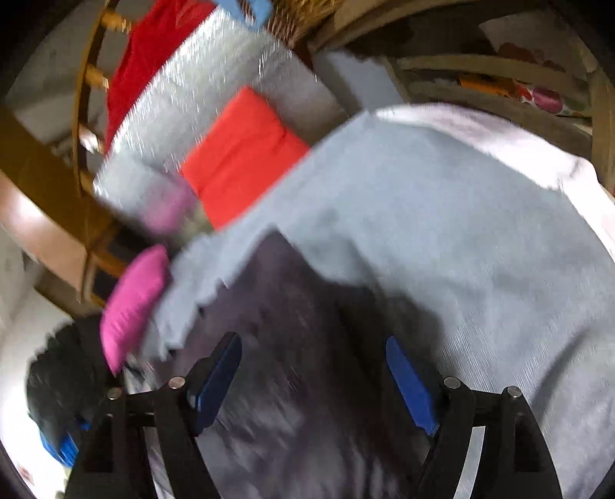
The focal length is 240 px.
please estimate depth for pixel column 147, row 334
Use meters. 0.622
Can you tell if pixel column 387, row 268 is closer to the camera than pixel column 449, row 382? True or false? false
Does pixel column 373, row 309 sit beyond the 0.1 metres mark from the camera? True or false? true
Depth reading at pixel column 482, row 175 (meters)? 0.193
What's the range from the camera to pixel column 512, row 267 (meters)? 0.137
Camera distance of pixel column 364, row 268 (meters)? 0.242
